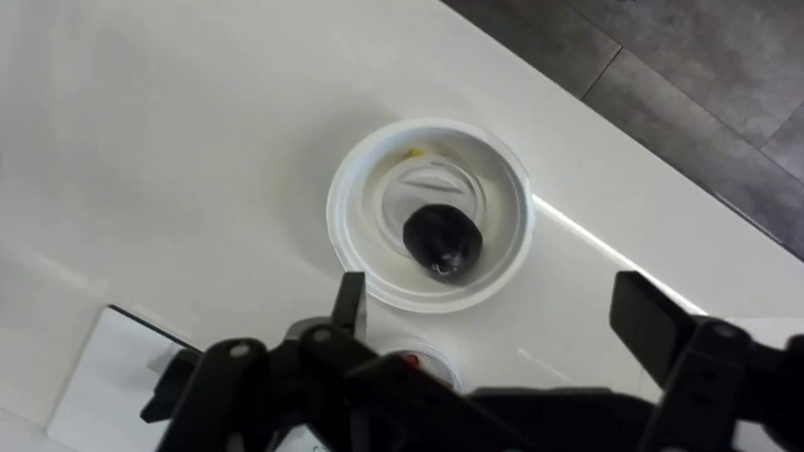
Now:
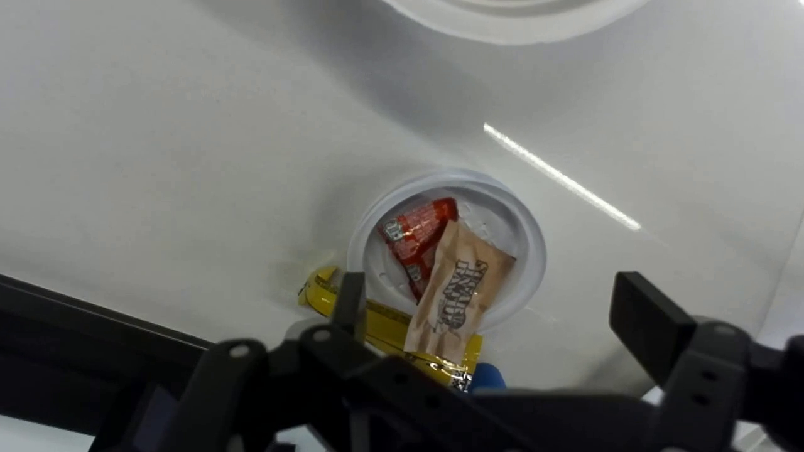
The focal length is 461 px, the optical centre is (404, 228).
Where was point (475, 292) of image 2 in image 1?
hidden
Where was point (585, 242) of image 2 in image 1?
[500, 379]
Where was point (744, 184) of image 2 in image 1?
[595, 359]
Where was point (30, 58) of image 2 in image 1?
[249, 282]
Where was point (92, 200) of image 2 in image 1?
[261, 334]
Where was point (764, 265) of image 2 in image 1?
hidden
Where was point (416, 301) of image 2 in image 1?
hidden
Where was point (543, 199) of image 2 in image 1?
[473, 355]
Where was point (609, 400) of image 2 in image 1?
on the gripper
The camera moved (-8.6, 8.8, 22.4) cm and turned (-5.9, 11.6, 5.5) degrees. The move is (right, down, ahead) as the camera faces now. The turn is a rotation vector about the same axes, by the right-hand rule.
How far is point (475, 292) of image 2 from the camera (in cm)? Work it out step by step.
In image 1: hidden, so can't triangulate
Depth ≈ 22.1 cm
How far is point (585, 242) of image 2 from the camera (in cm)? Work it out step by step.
In image 1: (500, 379)
Lens distortion: small
With the camera's turn undone = (500, 379) rotated by (5.9, -11.6, -5.5) degrees = (415, 320)
Disparity in x = 415 − 585 = -170 px
Pixels from centre = 415 − 404 = 11 px
Depth = (focal length × move right − pixels from centre × move ahead) ÷ disparity = (461 × (-8.6) − 11 × 22.4) ÷ (-170) = (-3964.6 − 246.4) ÷ (-170) = -4211 ÷ (-170) = 24.8 cm
